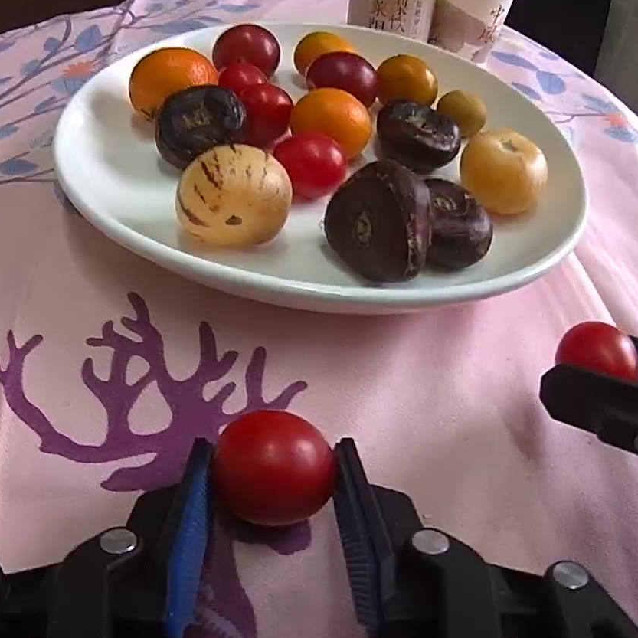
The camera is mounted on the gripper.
estimated width of the red tomato near [272, 463] (inches)	1.2
the white plate near [115, 173]–the orange near [336, 114] distance (inches)	4.0
nearest pick (the red tomato near [272, 463], the dark fruit near [378, 218])	red tomato
